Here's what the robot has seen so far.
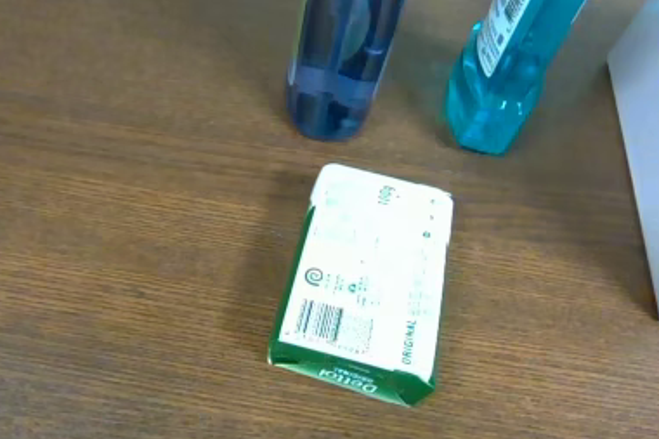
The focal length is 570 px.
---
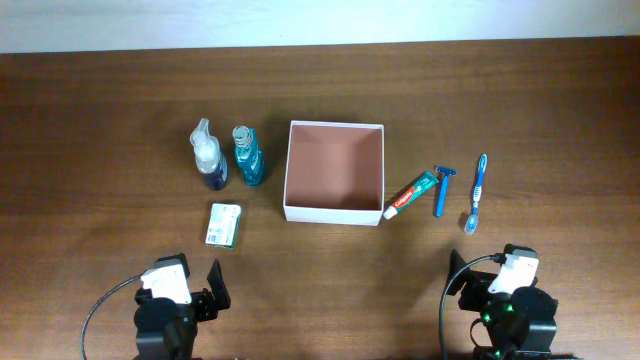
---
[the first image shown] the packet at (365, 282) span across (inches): 2
